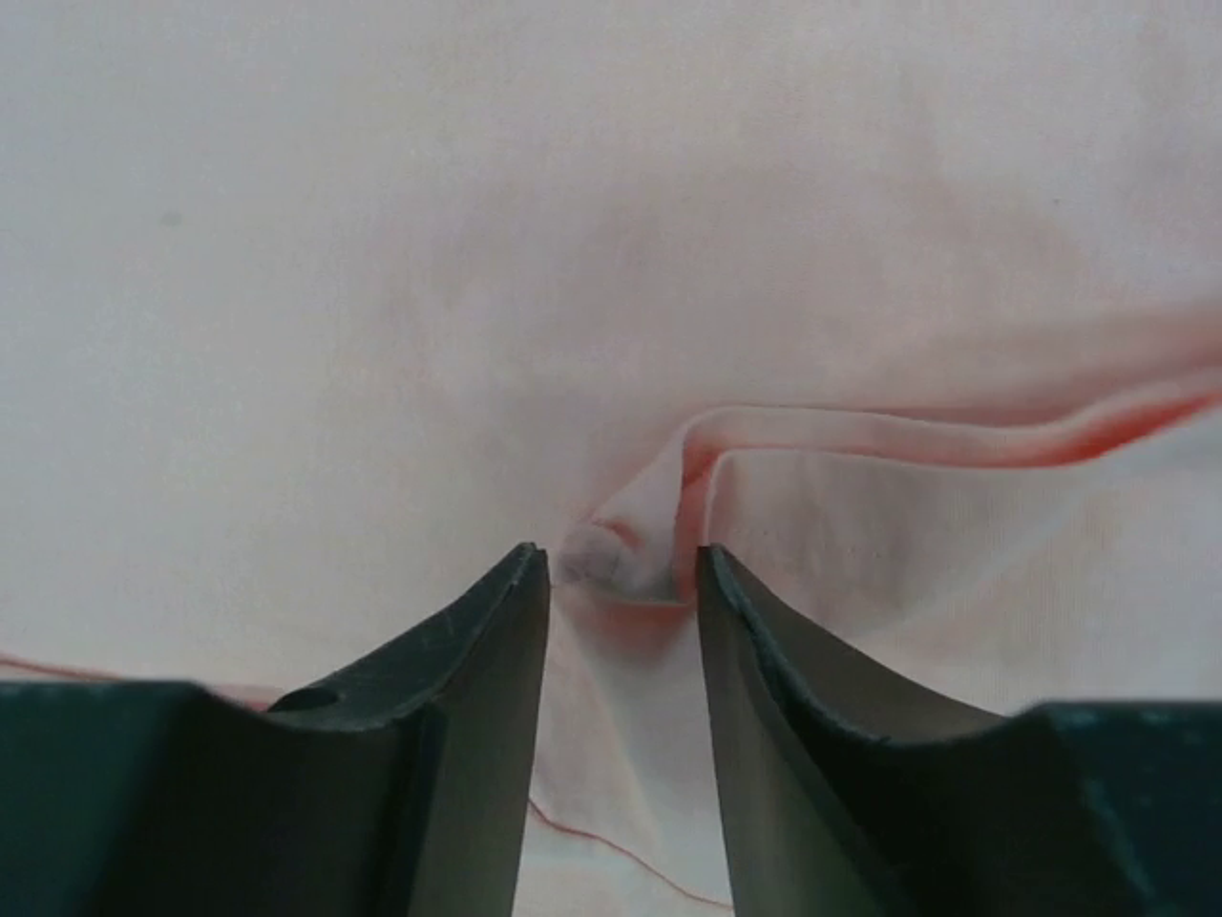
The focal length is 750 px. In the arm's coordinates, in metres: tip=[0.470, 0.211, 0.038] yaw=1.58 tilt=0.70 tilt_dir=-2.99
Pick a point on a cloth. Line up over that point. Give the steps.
Cloth: at (371, 285)
Spot straight below the gripper: (630, 535)
Offset right in the image ≈ -0.056 m
Offset up in the image ≈ 0.055 m
Image right, in the arm's axes = (cos(yaw), sin(yaw)) = (cos(1.58), sin(1.58)) = (-0.009, 1.000)
Image up, in the arm's axes = (-sin(yaw), cos(yaw)) = (-1.000, -0.009)
Move = offset right · image right + offset up · image up = -0.056 · (-0.009, 1.000) + 0.055 · (-1.000, -0.009) = (-0.054, -0.056) m
Target = tip + move = (0.470, 0.211) + (-0.054, -0.056) = (0.416, 0.155) m
Distance to move = √((-0.054)² + (-0.056)²) = 0.078 m
Lined up before the move (within 0.02 m)? 0.078 ≥ 0.02, so no
